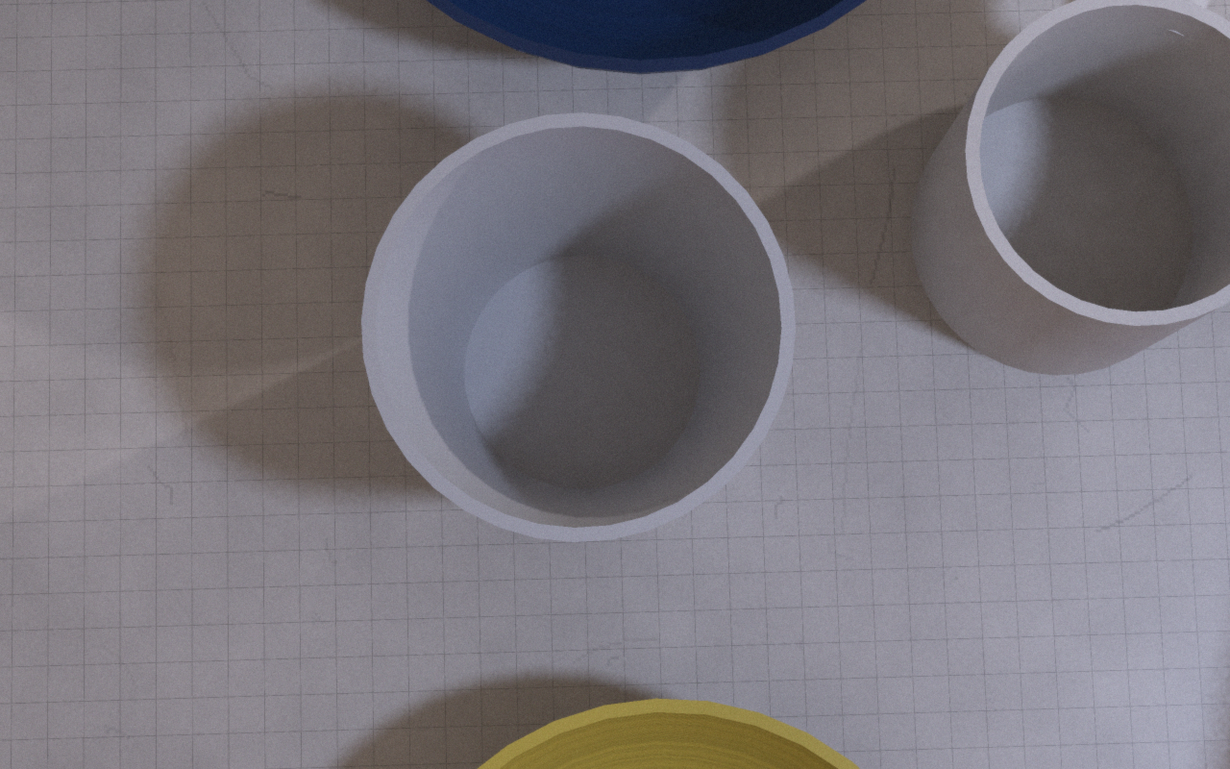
**Based on this photo, what's the distance between the cup at column 578, row 327 and pixel column 122, row 317?**
11.3 cm

**Need depth of the cup at column 578, row 327 from the camera.**
50.4 cm or so.

**Tell me how far into the scene pixel column 122, row 317 sits, measured from the camera.**
Estimated at 50.8 cm.

